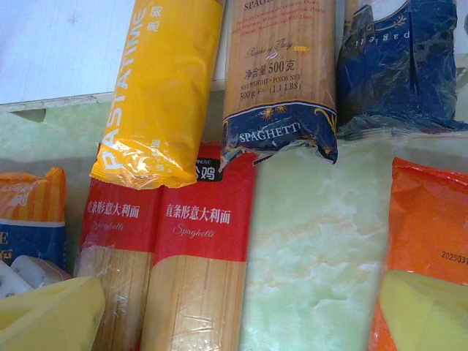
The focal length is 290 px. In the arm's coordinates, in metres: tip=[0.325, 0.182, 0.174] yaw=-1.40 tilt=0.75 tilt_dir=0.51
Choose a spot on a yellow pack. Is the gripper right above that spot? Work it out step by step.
Yellow pack: at (148, 151)
Going straight down, the gripper lands at: (298, 265)
Gap right in the image ≈ -0.083 m
Gap up in the image ≈ 0.080 m
Image right, in the arm's axes = (cos(yaw), sin(yaw)) = (cos(-1.40), sin(-1.40)) = (0.170, -0.985)
Image up, in the arm's axes = (-sin(yaw), cos(yaw)) = (0.985, 0.170)
Move = gap right × image right + gap up × image up = -0.083 × (0.170, -0.985) + 0.080 × (0.985, 0.170) = (0.065, 0.095) m
New position = tip + move = (0.325, 0.182) + (0.065, 0.095) = (0.390, 0.277) m
Length of the move = √(0.065² + 0.095²) = 0.115 m
Lined up (within 0.02 m)? 0.115 ≥ 0.02, so no
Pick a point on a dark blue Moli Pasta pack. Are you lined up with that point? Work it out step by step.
Dark blue Moli Pasta pack: at (397, 82)
Going straight down, the gripper lands at: (298, 265)
Gap right in the image ≈ 0.073 m
Gap up in the image ≈ 0.097 m
Image right, in the arm's axes = (cos(yaw), sin(yaw)) = (cos(-1.40), sin(-1.40)) = (0.170, -0.985)
Image up, in the arm's axes = (-sin(yaw), cos(yaw)) = (0.985, 0.170)
Move = gap right × image right + gap up × image up = 0.073 × (0.170, -0.985) + 0.097 × (0.985, 0.170) = (0.108, -0.055) m
New position = tip + move = (0.325, 0.182) + (0.108, -0.055) = (0.433, 0.127) m
Length of the move = √(0.108² + (-0.055)²) = 0.121 m
Lined up (within 0.02 m)? 0.121 ≥ 0.02, so no
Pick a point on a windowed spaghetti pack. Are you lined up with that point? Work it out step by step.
Windowed spaghetti pack: at (280, 73)
Going straight down, the gripper lands at: (298, 265)
Gap right in the image ≈ 0.011 m (measured in the arm's xy plane; from this camera angle, the point appears left of the landing spot)
Gap up in the image ≈ 0.117 m
Image right, in the arm's axes = (cos(yaw), sin(yaw)) = (cos(-1.40), sin(-1.40)) = (0.170, -0.985)
Image up, in the arm's axes = (-sin(yaw), cos(yaw)) = (0.985, 0.170)
Move = gap right × image right + gap up × image up = 0.011 × (0.170, -0.985) + 0.117 × (0.985, 0.170) = (0.117, 0.009) m
New position = tip + move = (0.325, 0.182) + (0.117, 0.009) = (0.442, 0.191) m
Length of the move = √(0.117² + 0.009²) = 0.117 m
Lined up (within 0.02 m)? 0.117 ≥ 0.02, so no
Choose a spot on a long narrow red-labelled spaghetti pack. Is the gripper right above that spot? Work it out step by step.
Long narrow red-labelled spaghetti pack: at (194, 307)
Going straight down, the gripper lands at: (298, 265)
Gap right in the image ≈ -0.082 m
Gap up in the image ≈ -0.030 m
Image right, in the arm's axes = (cos(yaw), sin(yaw)) = (cos(-1.40), sin(-1.40)) = (0.170, -0.985)
Image up, in the arm's axes = (-sin(yaw), cos(yaw)) = (0.985, 0.170)
Move = gap right × image right + gap up × image up = -0.082 × (0.170, -0.985) + (-0.030) × (0.985, 0.170) = (-0.043, 0.076) m
New position = tip + move = (0.325, 0.182) + (-0.043, 0.076) = (0.282, 0.258) m
Length of the move = √((-0.043)² + 0.076²) = 0.087 m
Lined up (within 0.02 m)? 0.087 ≥ 0.02, so no
